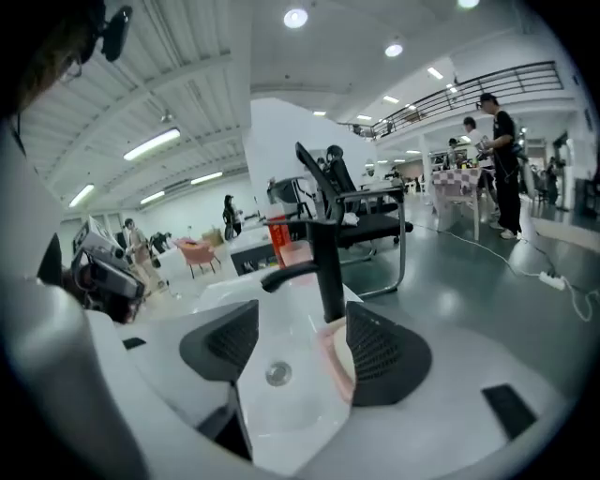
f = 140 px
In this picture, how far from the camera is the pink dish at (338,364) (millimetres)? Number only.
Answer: 165
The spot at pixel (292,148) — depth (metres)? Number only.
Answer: 3.015
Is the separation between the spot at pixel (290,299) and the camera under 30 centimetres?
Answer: Nope
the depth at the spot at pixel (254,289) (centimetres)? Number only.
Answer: 44.4
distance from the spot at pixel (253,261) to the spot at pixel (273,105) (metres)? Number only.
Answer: 3.709
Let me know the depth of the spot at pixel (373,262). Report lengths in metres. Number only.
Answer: 1.314
